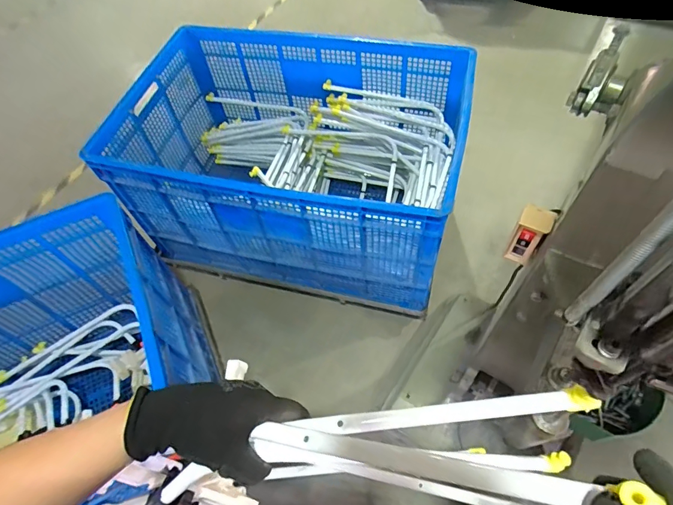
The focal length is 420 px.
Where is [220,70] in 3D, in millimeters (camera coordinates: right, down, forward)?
(-435, -684, 1564)

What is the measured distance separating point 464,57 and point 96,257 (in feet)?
4.143

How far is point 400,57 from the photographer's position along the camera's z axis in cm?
136.7

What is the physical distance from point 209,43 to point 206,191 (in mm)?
646

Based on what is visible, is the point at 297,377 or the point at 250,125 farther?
the point at 250,125

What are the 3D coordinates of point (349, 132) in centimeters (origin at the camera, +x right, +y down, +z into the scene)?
(4.8, -45.2, 156.8)

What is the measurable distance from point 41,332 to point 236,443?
135.9 cm

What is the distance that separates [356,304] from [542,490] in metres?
1.281

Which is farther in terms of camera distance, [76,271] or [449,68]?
[449,68]

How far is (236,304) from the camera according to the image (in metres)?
1.616

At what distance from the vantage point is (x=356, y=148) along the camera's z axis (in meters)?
1.583

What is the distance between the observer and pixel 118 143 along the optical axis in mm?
1271

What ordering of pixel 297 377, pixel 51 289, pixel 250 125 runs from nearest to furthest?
pixel 51 289, pixel 297 377, pixel 250 125

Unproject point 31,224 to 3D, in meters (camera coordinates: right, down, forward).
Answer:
(-0.755, -0.070, 1.031)

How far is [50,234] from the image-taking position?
1.070 m

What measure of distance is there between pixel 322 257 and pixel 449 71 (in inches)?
29.02

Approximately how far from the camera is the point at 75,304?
132.4 cm

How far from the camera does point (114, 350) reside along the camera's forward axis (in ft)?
4.448

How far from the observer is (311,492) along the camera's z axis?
1201mm

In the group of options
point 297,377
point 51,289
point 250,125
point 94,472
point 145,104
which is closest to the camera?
point 94,472

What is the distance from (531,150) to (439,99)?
2.378ft

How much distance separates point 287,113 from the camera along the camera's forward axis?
1.703 m

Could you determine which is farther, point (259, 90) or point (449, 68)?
point (259, 90)
